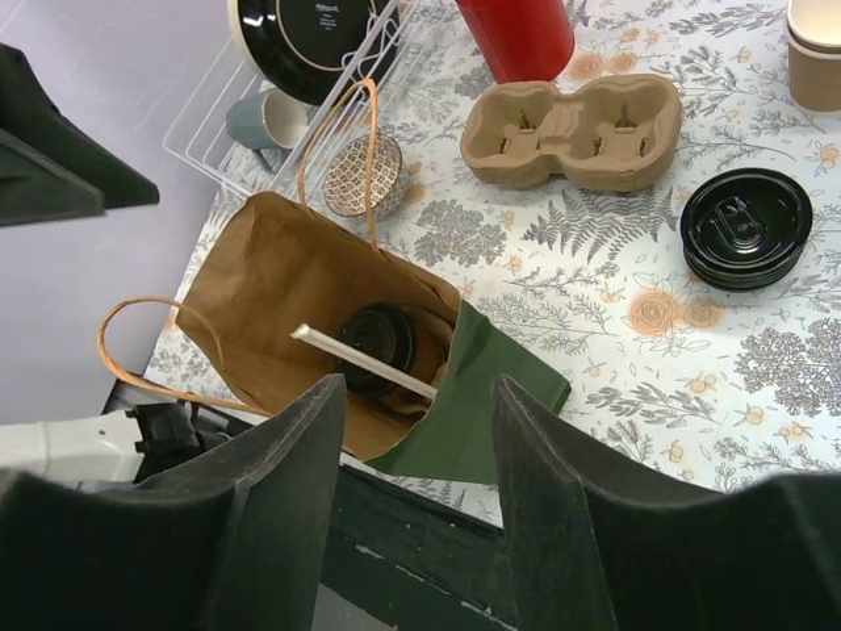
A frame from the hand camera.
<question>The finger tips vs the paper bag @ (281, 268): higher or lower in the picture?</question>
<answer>In the picture, the finger tips appear lower than the paper bag @ (281, 268).</answer>
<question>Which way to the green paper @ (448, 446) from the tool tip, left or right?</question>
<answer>Easy: right.</answer>
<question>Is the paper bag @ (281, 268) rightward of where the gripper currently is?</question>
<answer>No.</answer>
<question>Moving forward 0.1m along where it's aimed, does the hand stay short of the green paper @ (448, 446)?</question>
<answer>No.</answer>
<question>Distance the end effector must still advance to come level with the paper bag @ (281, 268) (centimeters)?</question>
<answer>23.0cm along the approach axis.</answer>
